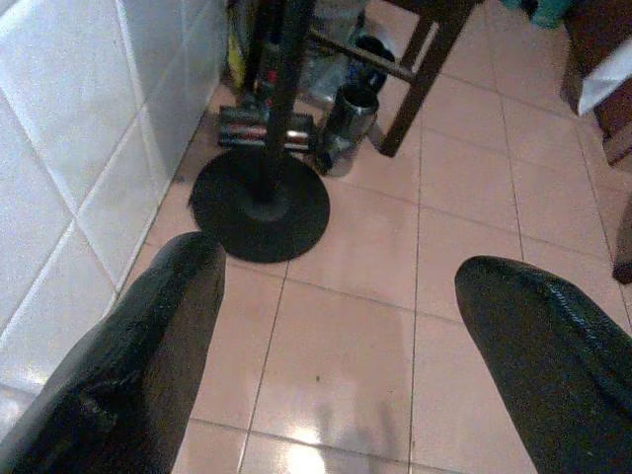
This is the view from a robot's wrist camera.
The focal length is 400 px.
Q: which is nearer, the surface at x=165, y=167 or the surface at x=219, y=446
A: The surface at x=219, y=446
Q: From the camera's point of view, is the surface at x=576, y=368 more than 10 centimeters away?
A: Nope
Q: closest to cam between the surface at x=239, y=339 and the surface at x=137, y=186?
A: The surface at x=137, y=186
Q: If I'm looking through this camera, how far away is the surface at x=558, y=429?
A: 6.6 centimeters
